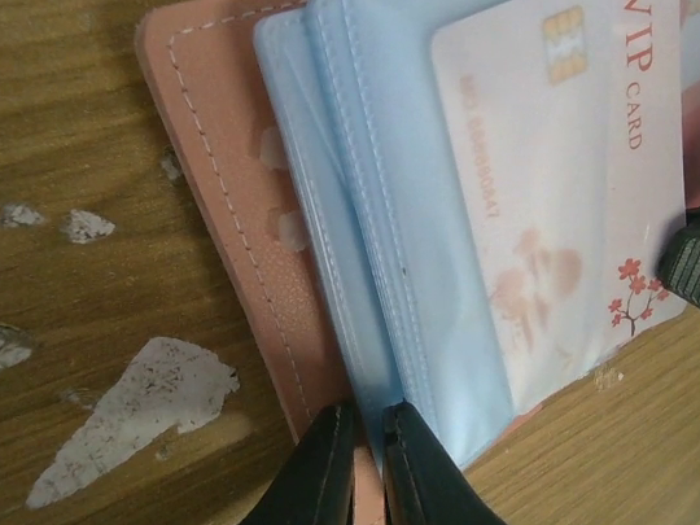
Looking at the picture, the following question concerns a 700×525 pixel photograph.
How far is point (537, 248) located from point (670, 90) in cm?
4.5

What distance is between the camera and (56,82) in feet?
0.218

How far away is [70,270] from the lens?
0.072m

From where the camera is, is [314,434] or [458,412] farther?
[458,412]

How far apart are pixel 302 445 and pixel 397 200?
1.58 inches

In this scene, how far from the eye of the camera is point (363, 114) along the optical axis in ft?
0.243

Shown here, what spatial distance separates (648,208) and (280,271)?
8.4cm

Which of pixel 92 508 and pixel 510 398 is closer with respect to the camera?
pixel 92 508

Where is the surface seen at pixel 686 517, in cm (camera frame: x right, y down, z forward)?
(13.0, 9.8, 19.2)

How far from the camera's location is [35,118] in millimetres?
66

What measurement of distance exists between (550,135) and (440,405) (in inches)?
2.16

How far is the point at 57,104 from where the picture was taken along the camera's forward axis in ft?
0.220

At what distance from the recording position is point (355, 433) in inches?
3.61

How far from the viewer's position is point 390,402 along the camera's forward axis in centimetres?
9.3

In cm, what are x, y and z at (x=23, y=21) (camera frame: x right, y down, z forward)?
(-4.0, -3.0, 6.3)

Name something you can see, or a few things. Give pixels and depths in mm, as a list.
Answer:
- pale pinkish-white VIP card (560, 184): 97 mm

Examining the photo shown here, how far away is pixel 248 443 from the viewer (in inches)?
3.65
